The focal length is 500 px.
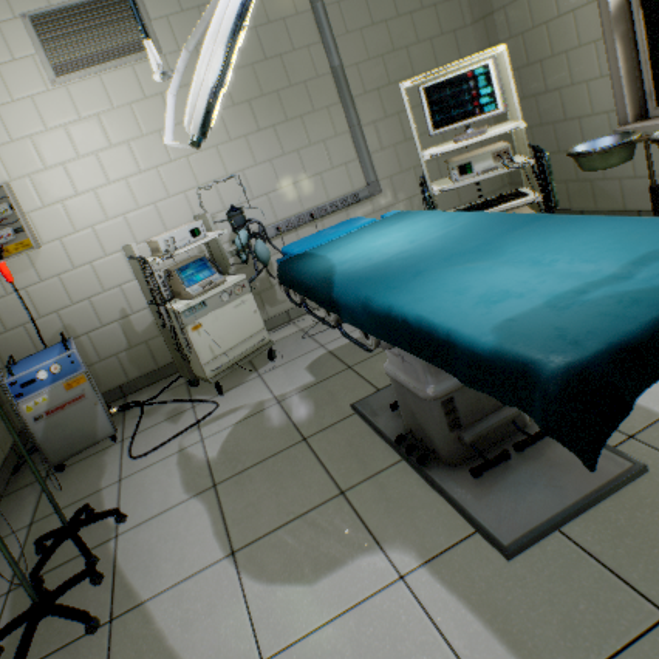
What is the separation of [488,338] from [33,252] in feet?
11.6

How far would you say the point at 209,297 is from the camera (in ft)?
10.9

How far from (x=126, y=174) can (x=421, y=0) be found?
2.92 m

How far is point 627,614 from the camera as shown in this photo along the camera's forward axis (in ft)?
4.70

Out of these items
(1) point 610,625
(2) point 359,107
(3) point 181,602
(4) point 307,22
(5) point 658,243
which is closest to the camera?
(5) point 658,243

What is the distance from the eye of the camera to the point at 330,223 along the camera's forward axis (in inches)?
168

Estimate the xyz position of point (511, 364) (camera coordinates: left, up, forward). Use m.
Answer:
(-0.35, -0.06, 1.00)

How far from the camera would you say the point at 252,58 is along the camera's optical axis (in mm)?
3702

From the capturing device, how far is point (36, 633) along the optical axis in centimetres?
199

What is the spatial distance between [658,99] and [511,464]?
9.65 ft

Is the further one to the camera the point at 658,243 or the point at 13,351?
the point at 13,351

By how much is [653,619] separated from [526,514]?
0.41m

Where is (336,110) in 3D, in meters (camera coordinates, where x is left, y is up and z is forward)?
(-0.05, 1.87, 4.05)

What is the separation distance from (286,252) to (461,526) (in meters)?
1.57

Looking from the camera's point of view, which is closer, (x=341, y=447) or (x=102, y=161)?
(x=341, y=447)

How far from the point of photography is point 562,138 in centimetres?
405

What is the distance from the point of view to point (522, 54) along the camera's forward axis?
13.1ft

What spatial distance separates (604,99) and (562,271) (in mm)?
3084

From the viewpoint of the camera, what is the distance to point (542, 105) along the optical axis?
13.3 feet

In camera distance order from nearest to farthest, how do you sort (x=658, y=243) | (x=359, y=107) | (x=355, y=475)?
1. (x=658, y=243)
2. (x=355, y=475)
3. (x=359, y=107)

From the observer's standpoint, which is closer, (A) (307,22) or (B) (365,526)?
(B) (365,526)

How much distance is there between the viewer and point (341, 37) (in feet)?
12.8

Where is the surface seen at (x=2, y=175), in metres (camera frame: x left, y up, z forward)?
(2.35, 1.11, 3.28)
